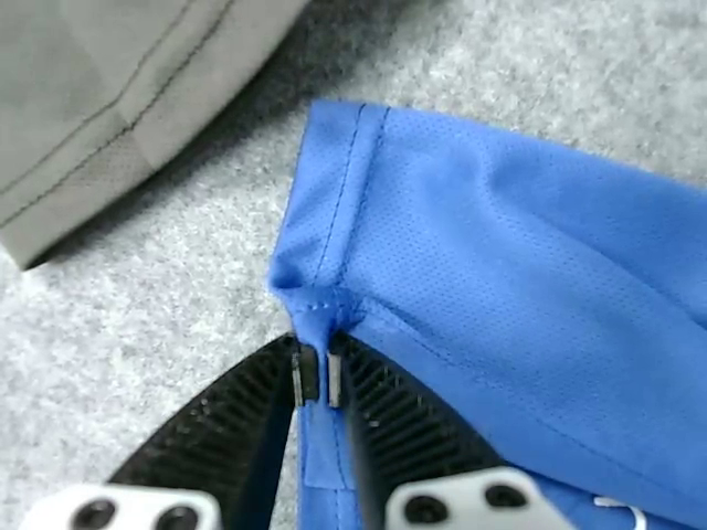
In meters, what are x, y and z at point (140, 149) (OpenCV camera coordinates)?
(-0.048, -0.026, 0.121)

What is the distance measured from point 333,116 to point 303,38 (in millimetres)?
24

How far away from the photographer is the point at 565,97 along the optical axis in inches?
5.13

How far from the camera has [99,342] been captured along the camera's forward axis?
0.459 feet

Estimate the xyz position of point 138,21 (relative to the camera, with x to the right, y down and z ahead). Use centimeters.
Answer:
(-4.3, -5.0, 10.7)

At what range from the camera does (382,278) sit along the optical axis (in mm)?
129

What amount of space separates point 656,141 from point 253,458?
12.4 centimetres

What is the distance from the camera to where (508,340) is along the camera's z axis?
0.127m

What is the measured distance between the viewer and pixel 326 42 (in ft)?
0.437

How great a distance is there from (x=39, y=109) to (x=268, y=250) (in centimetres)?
6.4

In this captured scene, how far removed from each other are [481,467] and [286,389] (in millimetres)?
47

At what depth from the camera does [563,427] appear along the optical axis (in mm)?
129

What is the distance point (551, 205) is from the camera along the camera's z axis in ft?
0.404

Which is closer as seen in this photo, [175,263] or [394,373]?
[394,373]

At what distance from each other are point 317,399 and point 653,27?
12.7cm

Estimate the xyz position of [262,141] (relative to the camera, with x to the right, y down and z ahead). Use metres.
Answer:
(-0.021, -0.031, 0.135)

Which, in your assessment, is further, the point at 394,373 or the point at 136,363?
the point at 136,363

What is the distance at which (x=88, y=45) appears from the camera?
11.3cm

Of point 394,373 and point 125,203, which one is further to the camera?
point 125,203

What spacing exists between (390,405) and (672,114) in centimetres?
10.5

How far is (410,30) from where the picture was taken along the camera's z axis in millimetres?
132
